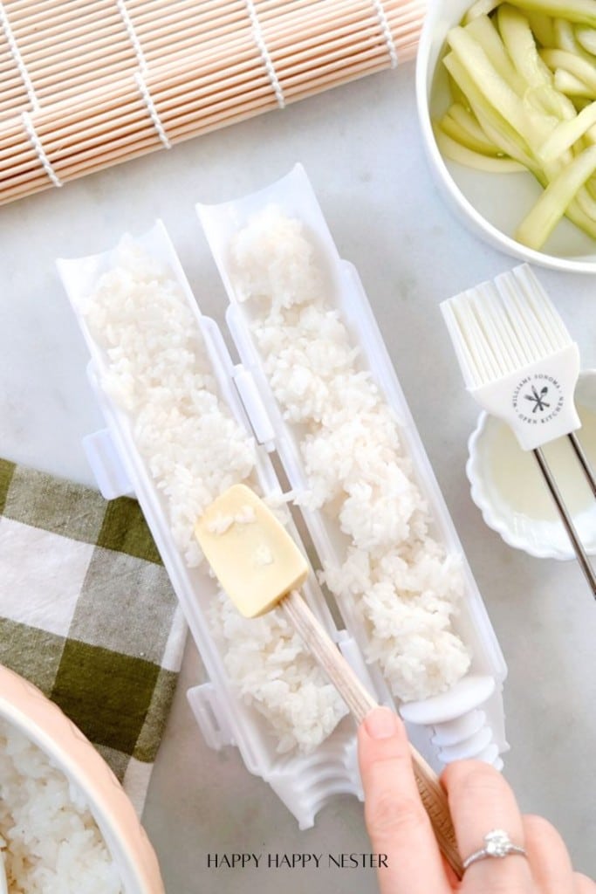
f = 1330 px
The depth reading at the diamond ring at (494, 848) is 17 in.
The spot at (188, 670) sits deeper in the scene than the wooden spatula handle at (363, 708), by 3 in.
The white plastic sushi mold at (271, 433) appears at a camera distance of 20 in.
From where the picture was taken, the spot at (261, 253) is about 19 in away.
